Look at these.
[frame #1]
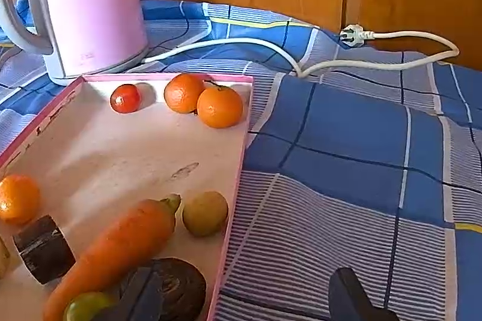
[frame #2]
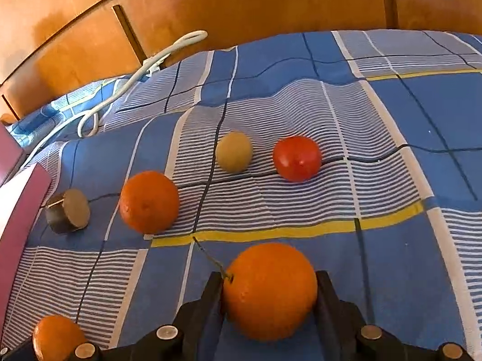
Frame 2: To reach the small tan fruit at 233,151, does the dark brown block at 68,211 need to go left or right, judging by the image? right
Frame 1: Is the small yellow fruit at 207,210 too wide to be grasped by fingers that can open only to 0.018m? Yes.
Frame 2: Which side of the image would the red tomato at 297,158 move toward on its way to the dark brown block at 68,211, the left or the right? left
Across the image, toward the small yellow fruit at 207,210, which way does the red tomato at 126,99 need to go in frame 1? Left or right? right
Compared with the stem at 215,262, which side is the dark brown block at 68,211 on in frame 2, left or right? left
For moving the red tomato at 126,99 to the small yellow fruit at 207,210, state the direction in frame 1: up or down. down
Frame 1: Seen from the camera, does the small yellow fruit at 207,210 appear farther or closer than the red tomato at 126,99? closer
